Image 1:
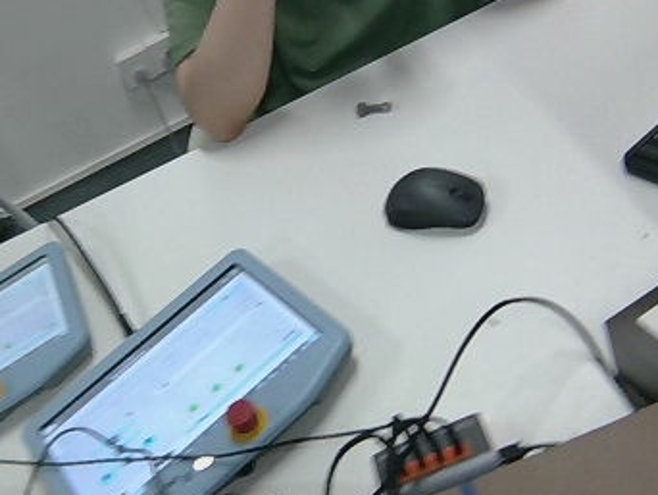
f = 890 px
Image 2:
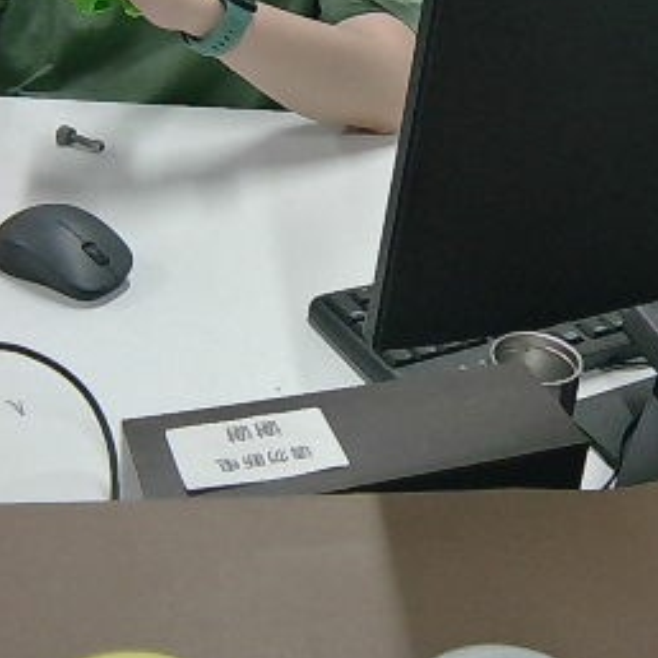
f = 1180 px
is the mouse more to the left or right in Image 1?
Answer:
Right
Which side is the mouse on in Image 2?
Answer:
Left
